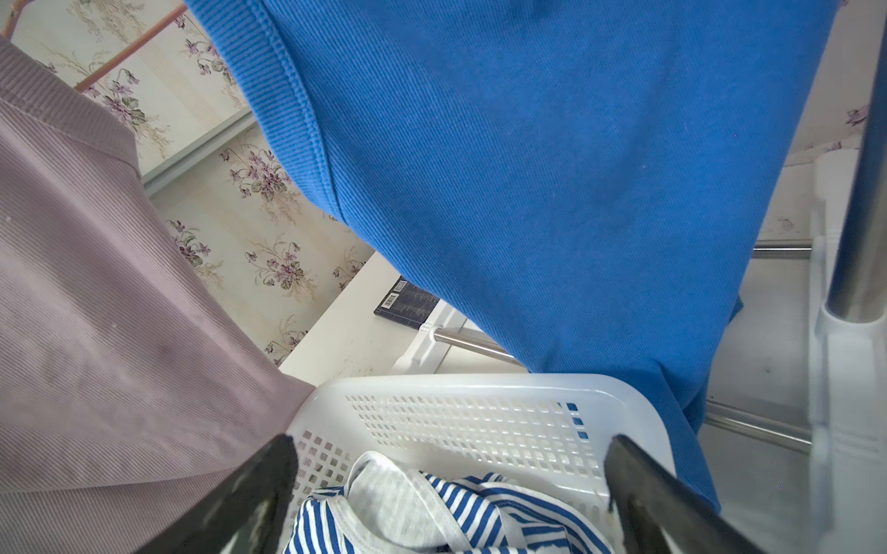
lateral offset of the white basket near x=531, y=428 from the gripper fingers?
My estimate is 2.6 in right.
would 2 in of forward travel leave the gripper short of the white basket near x=531, y=428
Yes.
